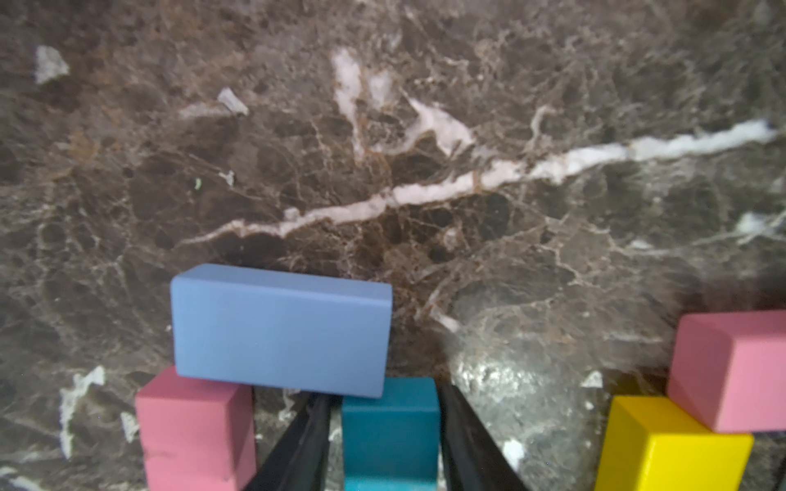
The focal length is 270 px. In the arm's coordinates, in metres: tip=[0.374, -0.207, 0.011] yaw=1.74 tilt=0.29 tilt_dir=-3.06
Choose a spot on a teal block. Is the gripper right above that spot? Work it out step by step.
Teal block: at (388, 429)
Spot straight below the gripper: (384, 399)
Offset right in the picture ≈ 0.000 m
Offset up in the picture ≈ 0.001 m
Picture right, in the arm's axes = (cos(yaw), sin(yaw)) = (cos(1.74), sin(1.74)) = (-0.168, 0.986)
Picture up, in the arm's axes = (-sin(yaw), cos(yaw)) = (-0.986, -0.168)
Move = offset right × picture right + offset up × picture up = 0.000 × (-0.168, 0.986) + 0.001 × (-0.986, -0.168) = (-0.001, 0.000) m
Goal = tip + move = (0.374, -0.207) + (-0.001, 0.000) = (0.373, -0.207) m
Distance to move = √((-0.001)² + 0.000²) = 0.001 m
Lined up (within 0.02 m)? 0.001 < 0.02, so yes
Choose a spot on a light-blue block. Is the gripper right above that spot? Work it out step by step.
Light-blue block: at (281, 330)
Spot straight below the gripper: (384, 399)
Offset right in the picture ≈ -0.029 m
Offset up in the picture ≈ 0.031 m
Picture right, in the arm's axes = (cos(yaw), sin(yaw)) = (cos(1.74), sin(1.74)) = (-0.168, 0.986)
Picture up, in the arm's axes = (-sin(yaw), cos(yaw)) = (-0.986, -0.168)
Move = offset right × picture right + offset up × picture up = -0.029 × (-0.168, 0.986) + 0.031 × (-0.986, -0.168) = (-0.026, -0.034) m
Goal = tip + move = (0.374, -0.207) + (-0.026, -0.034) = (0.348, -0.241) m
Distance to move = √((-0.026)² + (-0.034)²) = 0.043 m
Lined up (within 0.02 m)? 0.043 ≥ 0.02, so no
